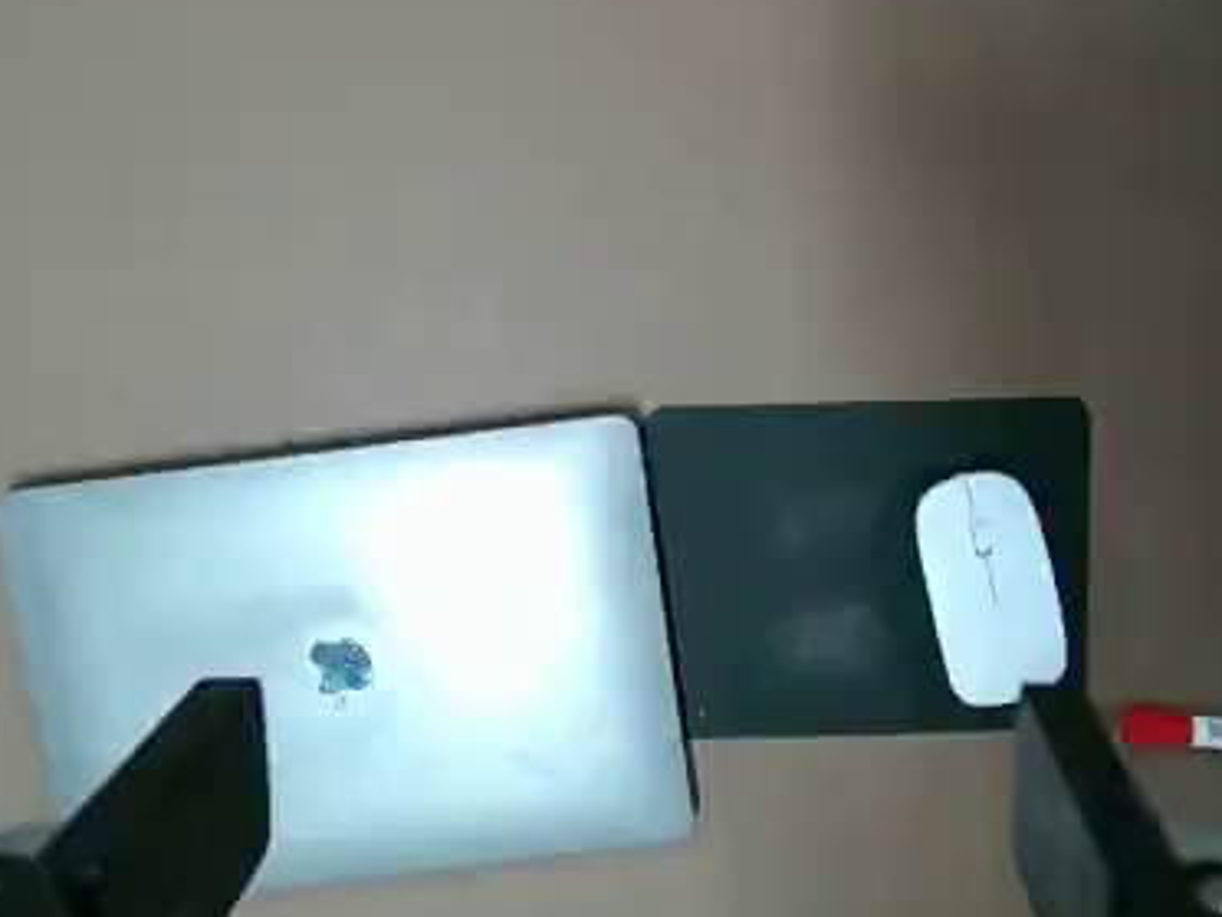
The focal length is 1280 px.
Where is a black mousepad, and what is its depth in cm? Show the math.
Location: (783, 501)
Opposite edges: (866, 406), (875, 732)
Size in pixels = √((875 - 866)² + (732 - 406)²) = 326 px
Real size ≈ 15.9 cm
Distance = focal length · real size / size in pixels = 1280 · 15.9 / 326 = 62.4 cm
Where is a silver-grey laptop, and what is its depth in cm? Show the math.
Location: (438, 606)
Opposite edges: (32, 703), (665, 625)
Size in pixels = √((665 - 32)² + (703 - 625)²) = 638 px
Real size ≈ 30.3 cm
Distance = focal length · real size / size in pixels = 1280 · 30.3 / 638 = 60.8 cm
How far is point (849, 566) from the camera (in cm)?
60.2
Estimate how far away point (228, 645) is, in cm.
59.7
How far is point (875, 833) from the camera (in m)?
0.621
